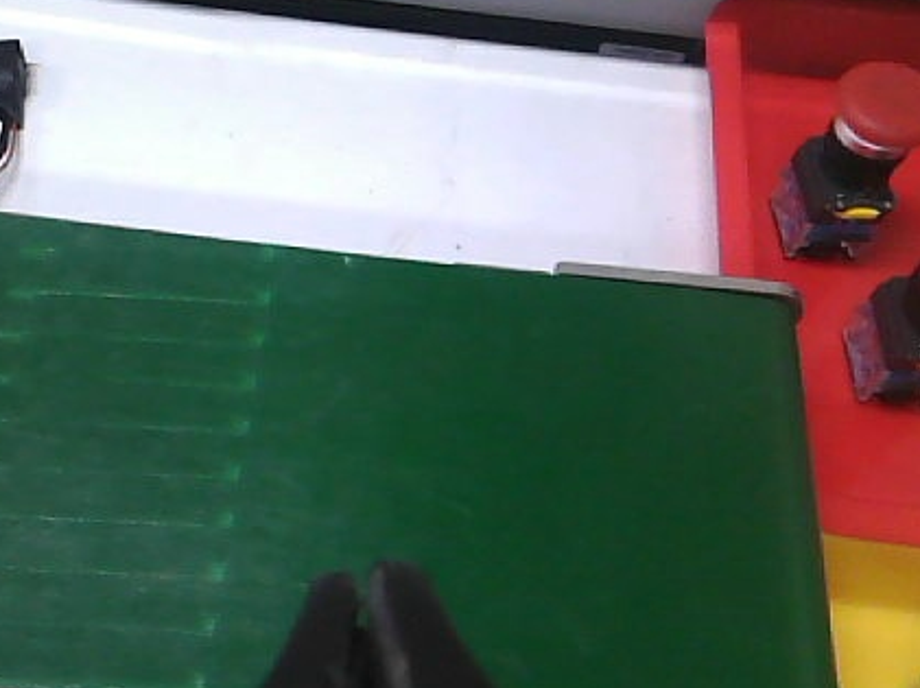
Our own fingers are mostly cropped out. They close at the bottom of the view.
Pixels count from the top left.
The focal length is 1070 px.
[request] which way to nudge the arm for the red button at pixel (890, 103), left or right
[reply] The answer is right.
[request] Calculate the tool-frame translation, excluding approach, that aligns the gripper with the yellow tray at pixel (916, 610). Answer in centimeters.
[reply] Move 17.8 centimeters to the right and 13.1 centimeters down.
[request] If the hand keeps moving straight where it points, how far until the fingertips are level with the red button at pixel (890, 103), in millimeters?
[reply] 282 millimeters.
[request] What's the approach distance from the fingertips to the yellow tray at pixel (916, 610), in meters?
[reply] Roughly 0.210 meters.
